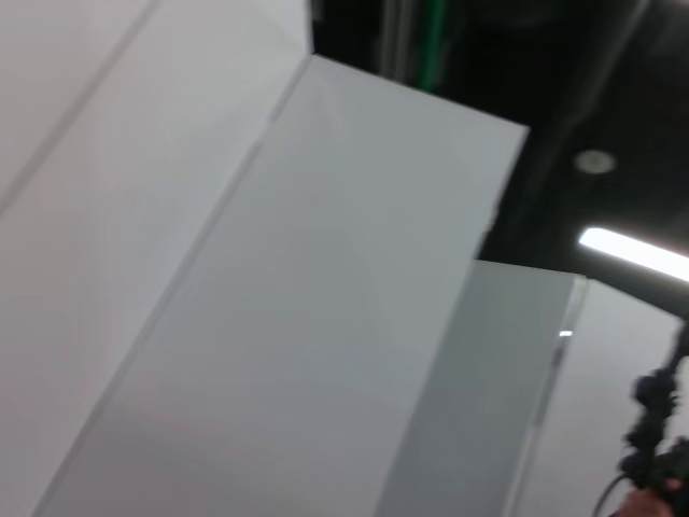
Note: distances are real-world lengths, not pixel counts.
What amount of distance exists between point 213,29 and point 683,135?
2473 millimetres

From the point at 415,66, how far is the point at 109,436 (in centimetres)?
217.8

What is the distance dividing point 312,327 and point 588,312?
2.805ft

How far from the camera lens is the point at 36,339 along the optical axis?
0.67 m

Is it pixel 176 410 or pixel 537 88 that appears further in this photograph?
pixel 537 88

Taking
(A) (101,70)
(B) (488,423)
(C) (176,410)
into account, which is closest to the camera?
(A) (101,70)

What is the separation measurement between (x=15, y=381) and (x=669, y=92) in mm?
2524

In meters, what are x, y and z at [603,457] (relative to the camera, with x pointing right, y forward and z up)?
(0.562, 1.400, -0.414)

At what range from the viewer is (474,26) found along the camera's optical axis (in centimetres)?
242.9

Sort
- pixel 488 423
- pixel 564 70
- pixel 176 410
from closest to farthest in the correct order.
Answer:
pixel 176 410 < pixel 488 423 < pixel 564 70

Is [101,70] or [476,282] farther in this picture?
[476,282]

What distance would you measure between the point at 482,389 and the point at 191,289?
79.2 centimetres

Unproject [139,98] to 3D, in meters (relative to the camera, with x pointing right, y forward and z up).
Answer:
(-0.210, 0.703, 0.174)

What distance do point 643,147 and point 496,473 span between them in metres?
1.99

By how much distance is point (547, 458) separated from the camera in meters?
1.40

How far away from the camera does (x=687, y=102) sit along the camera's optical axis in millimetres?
2513

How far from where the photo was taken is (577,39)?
2.33m

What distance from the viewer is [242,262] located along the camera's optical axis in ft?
3.15

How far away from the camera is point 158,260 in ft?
2.86

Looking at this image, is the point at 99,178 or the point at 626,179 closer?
the point at 99,178

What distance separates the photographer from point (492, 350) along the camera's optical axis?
59.39 inches

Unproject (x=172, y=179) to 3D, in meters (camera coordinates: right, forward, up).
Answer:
(-0.208, 0.831, 0.104)

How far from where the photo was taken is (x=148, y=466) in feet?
2.73
